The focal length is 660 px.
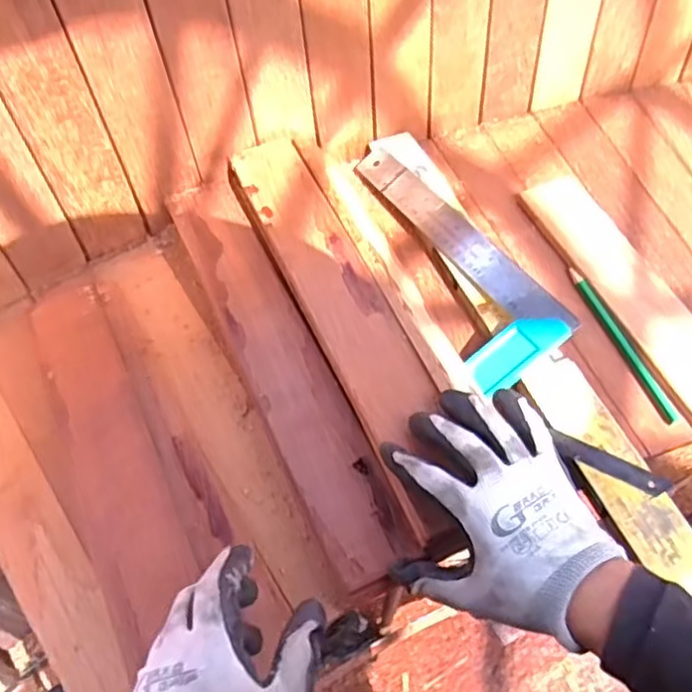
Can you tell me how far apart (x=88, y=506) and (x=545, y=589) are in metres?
0.330

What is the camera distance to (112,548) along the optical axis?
478mm

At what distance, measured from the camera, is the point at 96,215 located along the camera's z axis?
0.642 metres

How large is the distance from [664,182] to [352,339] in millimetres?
410

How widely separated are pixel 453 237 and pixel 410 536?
11.60 inches

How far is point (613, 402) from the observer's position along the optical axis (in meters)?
0.570

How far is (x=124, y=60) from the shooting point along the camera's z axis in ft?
1.840

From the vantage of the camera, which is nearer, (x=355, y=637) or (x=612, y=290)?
(x=612, y=290)

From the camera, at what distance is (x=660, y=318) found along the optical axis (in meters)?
0.601

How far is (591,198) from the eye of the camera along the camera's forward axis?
27.19 inches

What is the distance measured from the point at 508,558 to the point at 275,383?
234 mm

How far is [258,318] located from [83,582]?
0.249 metres

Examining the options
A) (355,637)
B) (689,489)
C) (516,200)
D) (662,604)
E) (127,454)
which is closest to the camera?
(662,604)

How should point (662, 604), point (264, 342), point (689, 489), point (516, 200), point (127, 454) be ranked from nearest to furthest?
point (662, 604), point (127, 454), point (264, 342), point (516, 200), point (689, 489)

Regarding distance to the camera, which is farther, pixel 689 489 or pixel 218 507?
pixel 689 489

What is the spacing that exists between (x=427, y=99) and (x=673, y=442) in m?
0.431

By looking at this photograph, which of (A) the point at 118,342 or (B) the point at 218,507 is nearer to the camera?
(B) the point at 218,507

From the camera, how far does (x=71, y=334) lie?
0.576 meters

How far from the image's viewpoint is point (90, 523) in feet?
1.610

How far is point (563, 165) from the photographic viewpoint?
72.3cm

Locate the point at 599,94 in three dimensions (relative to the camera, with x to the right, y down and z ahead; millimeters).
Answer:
(301, -298, 786)

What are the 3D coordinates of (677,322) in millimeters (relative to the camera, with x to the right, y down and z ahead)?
(298, -21, 594)

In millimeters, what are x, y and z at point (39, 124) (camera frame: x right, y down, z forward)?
(-260, -187, 560)
